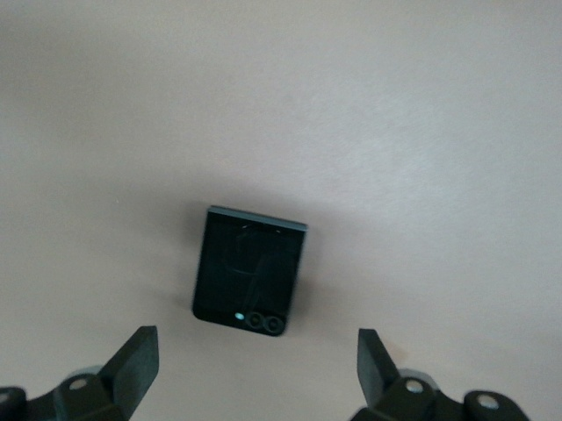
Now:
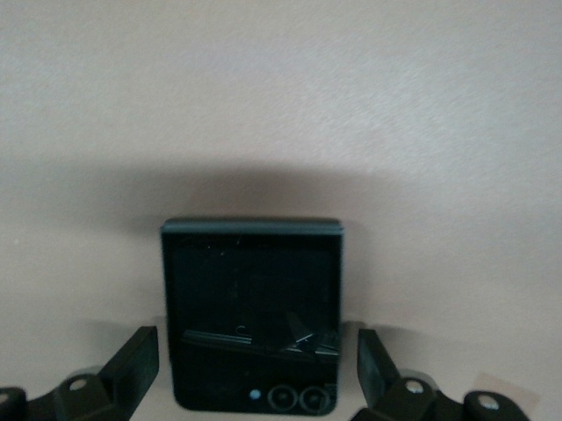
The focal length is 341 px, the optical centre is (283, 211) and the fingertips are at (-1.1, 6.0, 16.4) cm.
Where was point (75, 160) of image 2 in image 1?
[163, 162]
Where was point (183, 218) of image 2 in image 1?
[220, 206]
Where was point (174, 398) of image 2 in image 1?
[192, 310]
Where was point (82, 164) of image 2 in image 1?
[167, 165]
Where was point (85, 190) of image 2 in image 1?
[165, 180]
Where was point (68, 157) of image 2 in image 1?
[159, 159]
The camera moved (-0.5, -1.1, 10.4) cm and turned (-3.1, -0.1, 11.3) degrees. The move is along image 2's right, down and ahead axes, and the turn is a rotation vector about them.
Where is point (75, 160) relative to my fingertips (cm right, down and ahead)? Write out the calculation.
In image 1: (163, 162)
Lens distortion: small
Corrected for the turn = (163, 162) rotated by (3.1, 0.1, -11.3) degrees = (154, 168)
Shift in x = 154 − 75 = 79 px
Pixels from centre = 154 − 283 = -129 px
Depth = (focal length × move right − pixels from centre × move ahead) ÷ shift = (341 × (-0.5) − (-129) × 10.4) ÷ 79 = (-170.5 − (-1341.6)) ÷ 79 = 1171.1 ÷ 79 = 14.8 cm
Right of the camera = (x − centre x) × depth ÷ focal length = (75 − 283) × 14.8 ÷ 341 = -9.0 cm
Down from the camera = (y − centre y) × depth ÷ focal length = (160 − 211) × 14.8 ÷ 341 = -2.2 cm
Offset = (right, down, depth) − fingertips = (-9.0, -2.2, 14.8) − (-1.1, 6.0, 16.4) = (-7.9, -8.2, -1.6) cm
Between the fingers? no
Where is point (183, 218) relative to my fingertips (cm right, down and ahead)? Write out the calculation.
In image 1: (220, 206)
Lens distortion: small
Corrected for the turn = (220, 206) rotated by (3.1, 0.1, -11.3) degrees = (219, 200)
Shift in x = 219 − 183 = 36 px
Pixels from centre = 219 − 283 = -64 px
Depth = (focal length × move right − pixels from centre × move ahead) ÷ shift = (341 × (-0.5) − (-64) × 10.4) ÷ 36 = (-170.5 − (-665.6)) ÷ 36 = 495.1 ÷ 36 = 13.8 cm
Right of the camera = (x − centre x) × depth ÷ focal length = (183 − 283) × 13.8 ÷ 341 = -4.0 cm
Down from the camera = (y − centre y) × depth ÷ focal length = (218 − 211) × 13.8 ÷ 341 = 0.3 cm
Offset = (right, down, depth) − fingertips = (-4.0, 0.3, 13.8) − (-1.1, 6.0, 16.4) = (-2.9, -5.7, -2.6) cm
Between the fingers? no
